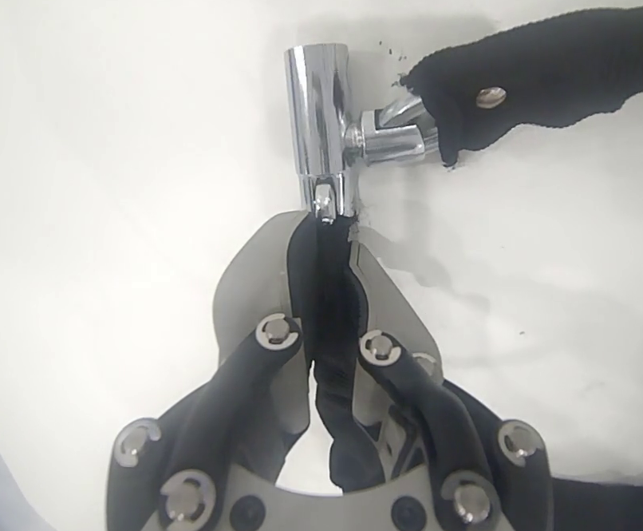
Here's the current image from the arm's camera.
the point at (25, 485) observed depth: 35 cm
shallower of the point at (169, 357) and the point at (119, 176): the point at (119, 176)
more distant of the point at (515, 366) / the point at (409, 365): the point at (515, 366)
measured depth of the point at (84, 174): 16 cm
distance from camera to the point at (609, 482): 15 cm
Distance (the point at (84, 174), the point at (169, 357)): 10 cm
